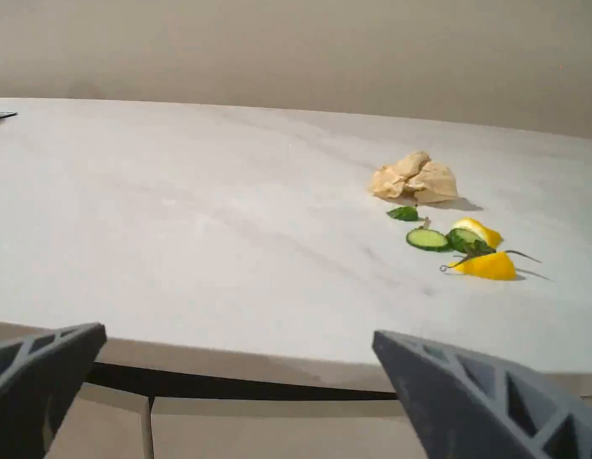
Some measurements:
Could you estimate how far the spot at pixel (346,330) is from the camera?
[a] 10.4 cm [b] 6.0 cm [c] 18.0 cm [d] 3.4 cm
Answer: [c] 18.0 cm
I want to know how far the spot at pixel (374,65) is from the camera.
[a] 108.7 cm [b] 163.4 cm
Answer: [a] 108.7 cm
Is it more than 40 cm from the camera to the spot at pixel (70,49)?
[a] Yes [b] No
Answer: [a] Yes
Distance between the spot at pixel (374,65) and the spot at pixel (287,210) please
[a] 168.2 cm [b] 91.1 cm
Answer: [b] 91.1 cm
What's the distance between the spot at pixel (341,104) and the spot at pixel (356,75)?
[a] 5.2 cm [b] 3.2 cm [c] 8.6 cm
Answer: [c] 8.6 cm
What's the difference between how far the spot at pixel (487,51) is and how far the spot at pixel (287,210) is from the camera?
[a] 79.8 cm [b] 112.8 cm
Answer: [a] 79.8 cm
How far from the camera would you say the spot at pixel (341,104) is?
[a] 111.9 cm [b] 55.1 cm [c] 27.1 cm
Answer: [a] 111.9 cm
